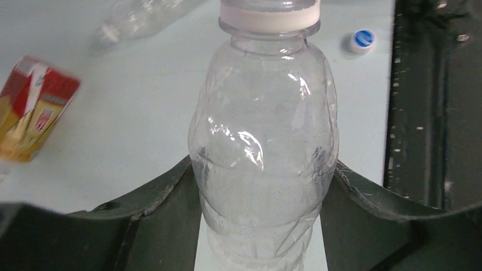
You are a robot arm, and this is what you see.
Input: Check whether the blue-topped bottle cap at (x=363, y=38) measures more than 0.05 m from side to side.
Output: No
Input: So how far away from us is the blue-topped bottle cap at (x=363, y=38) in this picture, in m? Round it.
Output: The depth is 0.35 m.
